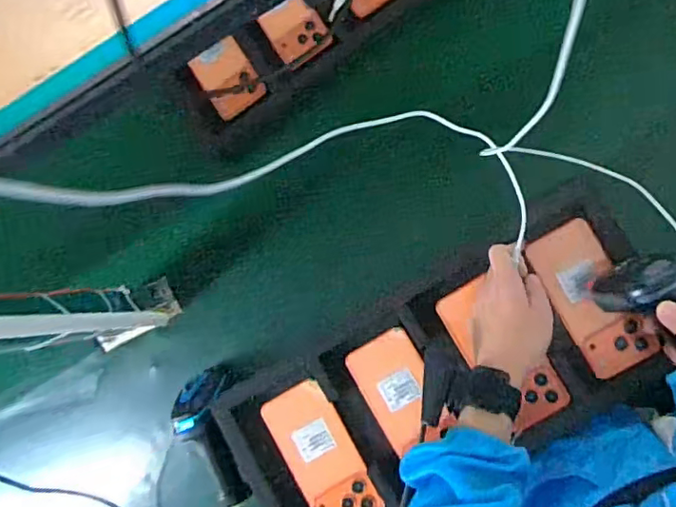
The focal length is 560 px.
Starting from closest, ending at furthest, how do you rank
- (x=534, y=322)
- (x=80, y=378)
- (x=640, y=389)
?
(x=534, y=322) < (x=640, y=389) < (x=80, y=378)

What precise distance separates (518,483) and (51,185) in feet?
1.327

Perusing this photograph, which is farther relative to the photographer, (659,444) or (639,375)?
(639,375)

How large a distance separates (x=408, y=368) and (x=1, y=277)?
0.453 m

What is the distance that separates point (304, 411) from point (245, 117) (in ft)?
1.307

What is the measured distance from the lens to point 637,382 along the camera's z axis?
56.8cm

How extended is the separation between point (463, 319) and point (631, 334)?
0.607 feet

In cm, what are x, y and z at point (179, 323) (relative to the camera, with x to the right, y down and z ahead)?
(-22.3, 9.9, 86.7)

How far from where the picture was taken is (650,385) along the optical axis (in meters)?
0.565

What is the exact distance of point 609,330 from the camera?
0.570 meters

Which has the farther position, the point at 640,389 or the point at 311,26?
the point at 311,26

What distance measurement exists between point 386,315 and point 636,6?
0.558 metres

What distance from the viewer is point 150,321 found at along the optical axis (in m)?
0.846

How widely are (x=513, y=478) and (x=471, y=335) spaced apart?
0.144 meters

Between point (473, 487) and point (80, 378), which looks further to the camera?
point (80, 378)

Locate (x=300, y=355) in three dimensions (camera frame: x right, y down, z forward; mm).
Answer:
(-37, 112, 650)

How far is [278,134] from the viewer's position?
2.554 ft

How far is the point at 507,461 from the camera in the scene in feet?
1.425

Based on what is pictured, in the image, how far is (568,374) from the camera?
0.583 meters

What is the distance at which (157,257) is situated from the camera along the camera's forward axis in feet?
2.716

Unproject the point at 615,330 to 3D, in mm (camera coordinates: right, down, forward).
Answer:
(297, 82, 568)

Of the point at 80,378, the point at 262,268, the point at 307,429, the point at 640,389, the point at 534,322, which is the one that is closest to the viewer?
the point at 534,322

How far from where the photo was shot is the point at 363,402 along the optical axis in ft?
2.095
